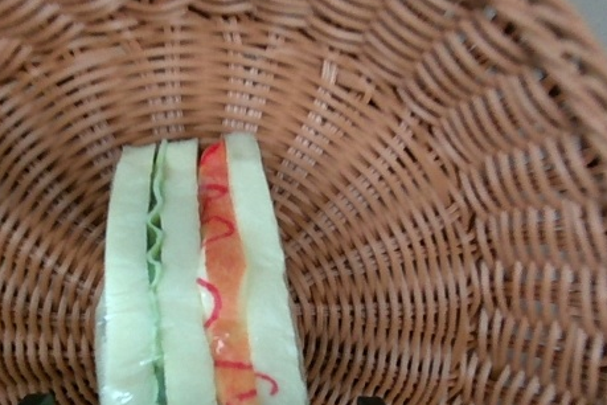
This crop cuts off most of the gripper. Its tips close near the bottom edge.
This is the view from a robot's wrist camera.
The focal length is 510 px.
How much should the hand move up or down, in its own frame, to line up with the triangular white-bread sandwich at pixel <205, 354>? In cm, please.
2.9 up

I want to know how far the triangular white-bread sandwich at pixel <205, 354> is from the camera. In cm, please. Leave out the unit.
13.0

